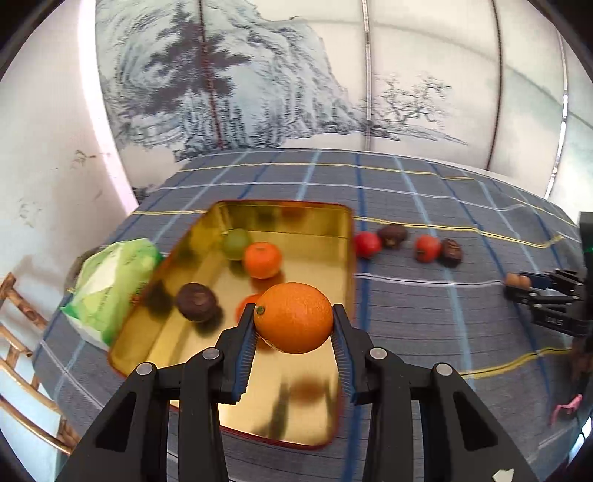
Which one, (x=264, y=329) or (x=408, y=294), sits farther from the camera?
(x=408, y=294)

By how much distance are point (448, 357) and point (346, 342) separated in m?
0.146

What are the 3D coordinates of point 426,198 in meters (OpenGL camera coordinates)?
(0.237, 0.098, -0.358)

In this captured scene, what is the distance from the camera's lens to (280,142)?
0.685m

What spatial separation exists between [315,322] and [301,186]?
0.340 metres

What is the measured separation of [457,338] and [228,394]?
206 millimetres

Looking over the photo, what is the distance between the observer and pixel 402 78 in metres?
0.491

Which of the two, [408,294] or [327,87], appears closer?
[408,294]

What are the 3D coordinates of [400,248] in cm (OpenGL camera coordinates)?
(13.1, 0.5, -26.4)

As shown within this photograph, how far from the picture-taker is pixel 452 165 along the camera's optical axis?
50.9cm

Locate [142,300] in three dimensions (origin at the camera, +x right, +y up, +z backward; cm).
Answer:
(-13.6, -4.3, -16.8)

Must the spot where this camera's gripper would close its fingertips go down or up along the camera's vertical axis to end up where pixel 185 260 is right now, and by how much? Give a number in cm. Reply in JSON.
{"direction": "up", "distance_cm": 2.6}

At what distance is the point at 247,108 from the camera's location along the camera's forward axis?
60.6 cm

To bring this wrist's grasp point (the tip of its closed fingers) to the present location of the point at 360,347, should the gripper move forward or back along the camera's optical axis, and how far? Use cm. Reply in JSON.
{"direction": "back", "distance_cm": 5.0}

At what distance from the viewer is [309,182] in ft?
1.364

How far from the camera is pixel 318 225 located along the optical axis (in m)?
0.279

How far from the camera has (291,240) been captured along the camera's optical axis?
28.7 centimetres

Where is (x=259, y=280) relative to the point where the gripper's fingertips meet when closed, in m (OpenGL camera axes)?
(-0.037, 0.005, -0.111)

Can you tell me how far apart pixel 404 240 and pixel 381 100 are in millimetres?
571

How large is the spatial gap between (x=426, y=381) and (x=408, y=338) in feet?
0.431

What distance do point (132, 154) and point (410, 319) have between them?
1.020 m

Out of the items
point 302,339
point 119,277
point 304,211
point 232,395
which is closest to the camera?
point 232,395

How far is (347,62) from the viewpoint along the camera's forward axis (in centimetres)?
49.1

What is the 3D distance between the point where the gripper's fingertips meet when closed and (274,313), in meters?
0.034

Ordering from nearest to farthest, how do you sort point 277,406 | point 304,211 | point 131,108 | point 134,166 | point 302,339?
point 302,339
point 277,406
point 304,211
point 131,108
point 134,166

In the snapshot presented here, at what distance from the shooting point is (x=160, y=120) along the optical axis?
23.86 inches

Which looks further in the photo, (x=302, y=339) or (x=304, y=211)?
(x=304, y=211)
